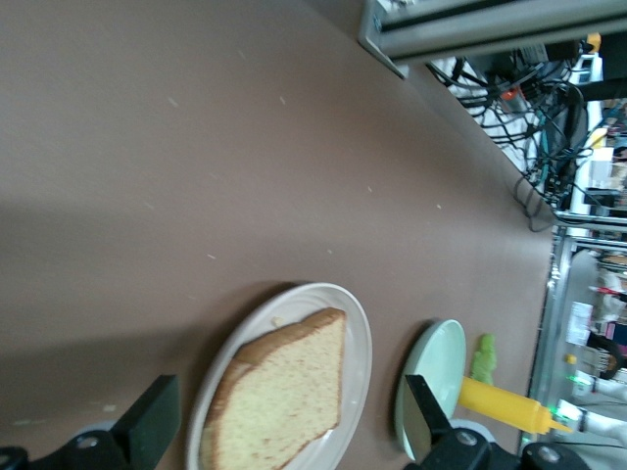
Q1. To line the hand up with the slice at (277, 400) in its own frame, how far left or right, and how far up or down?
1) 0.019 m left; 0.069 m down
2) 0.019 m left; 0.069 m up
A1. 1) 0.019 m left; 0.069 m down

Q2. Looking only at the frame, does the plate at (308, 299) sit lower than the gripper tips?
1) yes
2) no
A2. 2) no

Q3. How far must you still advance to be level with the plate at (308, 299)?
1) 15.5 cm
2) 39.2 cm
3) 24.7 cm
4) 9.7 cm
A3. 1) 15.5 cm

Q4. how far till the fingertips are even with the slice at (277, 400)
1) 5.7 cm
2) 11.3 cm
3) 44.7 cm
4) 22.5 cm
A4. 2) 11.3 cm

